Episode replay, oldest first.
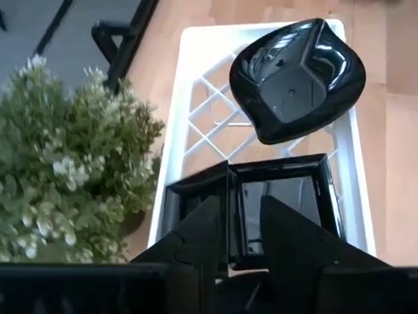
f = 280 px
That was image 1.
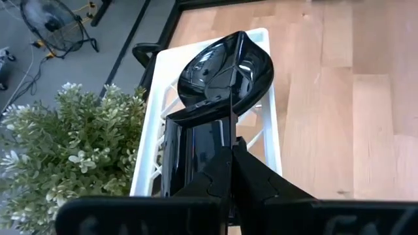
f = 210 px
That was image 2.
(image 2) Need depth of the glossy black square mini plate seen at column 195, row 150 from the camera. 12.2 centimeters
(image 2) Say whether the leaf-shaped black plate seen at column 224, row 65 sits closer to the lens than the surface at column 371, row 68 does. yep
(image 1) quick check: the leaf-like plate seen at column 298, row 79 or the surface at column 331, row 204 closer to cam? the surface at column 331, row 204
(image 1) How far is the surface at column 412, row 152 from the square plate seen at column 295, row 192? 25.8 centimeters
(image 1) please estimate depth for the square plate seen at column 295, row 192 16.8 centimeters
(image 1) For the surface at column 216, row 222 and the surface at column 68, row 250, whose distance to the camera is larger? the surface at column 68, row 250
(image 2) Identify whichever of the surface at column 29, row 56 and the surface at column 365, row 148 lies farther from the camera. the surface at column 29, row 56
